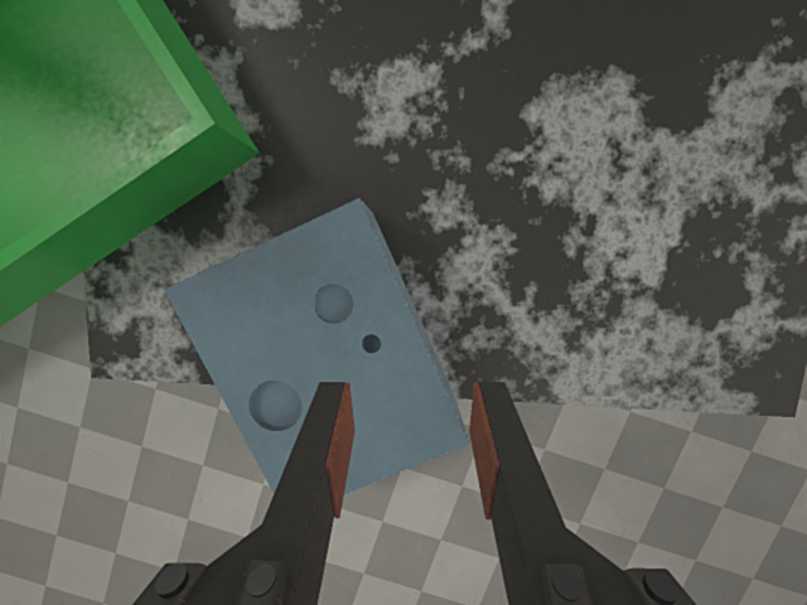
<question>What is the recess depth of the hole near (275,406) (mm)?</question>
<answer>5</answer>
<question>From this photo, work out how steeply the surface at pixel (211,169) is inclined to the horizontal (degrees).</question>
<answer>90</answer>
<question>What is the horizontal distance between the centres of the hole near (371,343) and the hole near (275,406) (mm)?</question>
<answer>56</answer>
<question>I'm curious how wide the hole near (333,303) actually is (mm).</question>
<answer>18</answer>
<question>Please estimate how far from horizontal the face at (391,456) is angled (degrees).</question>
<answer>0</answer>
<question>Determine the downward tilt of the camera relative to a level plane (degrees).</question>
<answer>82</answer>
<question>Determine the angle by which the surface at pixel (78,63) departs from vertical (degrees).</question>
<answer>90</answer>
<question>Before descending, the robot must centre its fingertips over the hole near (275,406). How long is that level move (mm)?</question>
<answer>70</answer>
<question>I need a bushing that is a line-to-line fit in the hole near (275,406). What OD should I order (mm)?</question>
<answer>26</answer>
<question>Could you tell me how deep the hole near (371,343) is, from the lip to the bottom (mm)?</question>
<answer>7</answer>
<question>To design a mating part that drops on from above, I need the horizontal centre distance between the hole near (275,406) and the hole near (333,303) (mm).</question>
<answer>57</answer>
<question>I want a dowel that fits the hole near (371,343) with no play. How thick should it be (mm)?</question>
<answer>9</answer>
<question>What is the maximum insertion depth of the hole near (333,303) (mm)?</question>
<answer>3</answer>
